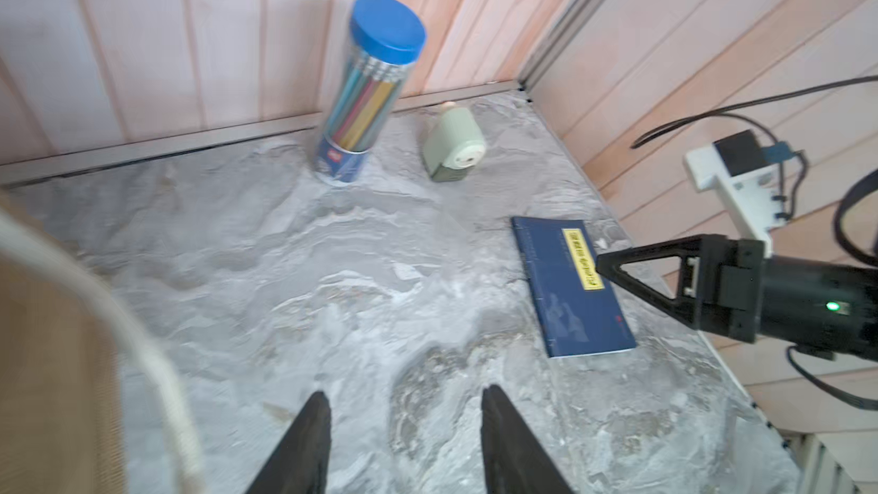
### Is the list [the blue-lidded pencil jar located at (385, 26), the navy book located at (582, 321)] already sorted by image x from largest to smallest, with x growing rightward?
no

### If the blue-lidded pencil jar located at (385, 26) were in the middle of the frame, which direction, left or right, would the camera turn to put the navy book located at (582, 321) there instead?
right

